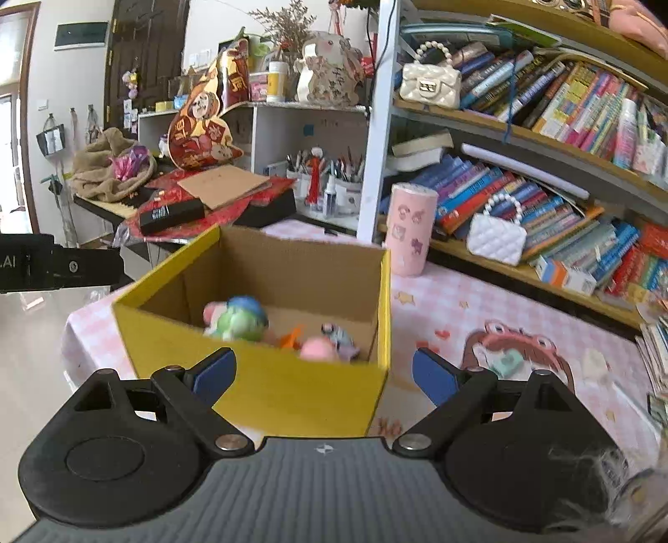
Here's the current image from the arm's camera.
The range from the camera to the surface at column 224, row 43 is 1.056 meters.
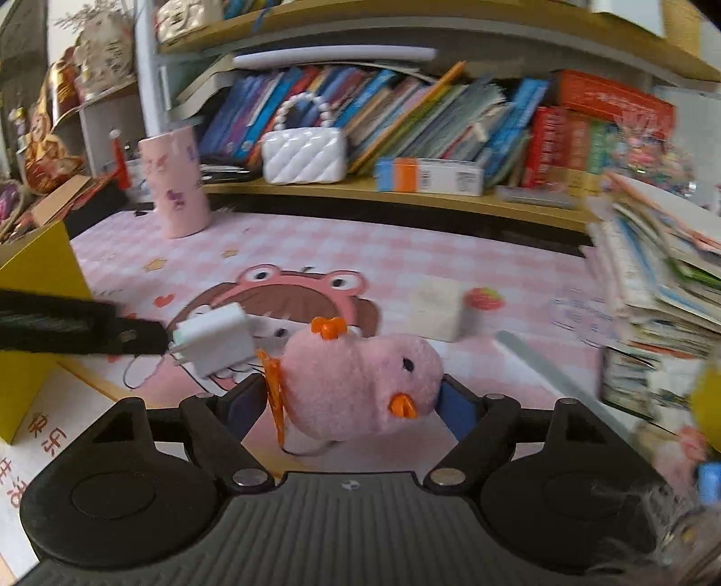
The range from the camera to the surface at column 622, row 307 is 0.233 meters.
